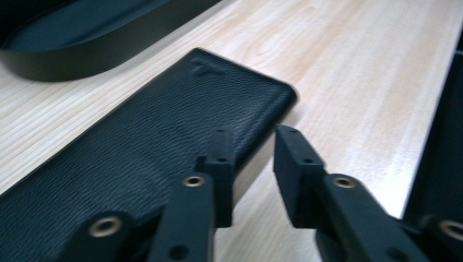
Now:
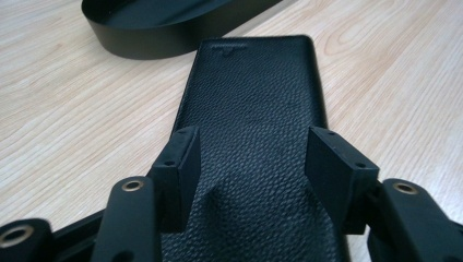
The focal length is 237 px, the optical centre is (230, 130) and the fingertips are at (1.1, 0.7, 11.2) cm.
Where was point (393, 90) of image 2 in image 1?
[303, 101]
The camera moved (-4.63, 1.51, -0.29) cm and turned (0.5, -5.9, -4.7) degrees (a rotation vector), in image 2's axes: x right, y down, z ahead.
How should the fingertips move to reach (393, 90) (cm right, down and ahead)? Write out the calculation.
Same point in image 1: (303, 101)
Lens distortion: small
Without the rotation = (303, 101) rotated by (-0.5, 5.9, 4.7) degrees = (333, 109)
Parallax in x = 333 - 393 = -60 px
Pixels from centre = 333 - 230 = 103 px
Depth = (focal length * move right - pixels from centre * move ahead) / parallax = (237 * (-4.63) - 103 * (-0.29)) / (-60) = (-1097.31 - (-29.87)) / (-60) = -1067.44 / (-60) = 17.8 cm
Right of the camera: about 12.4 cm
Down from the camera: about -3.1 cm
Offset = (right, down, depth) - fingertips = (12.4, -3.1, 17.8) - (1.1, 0.7, 11.2) = (11.3, -3.8, 6.6) cm
Is that point where the fingertips would close? no
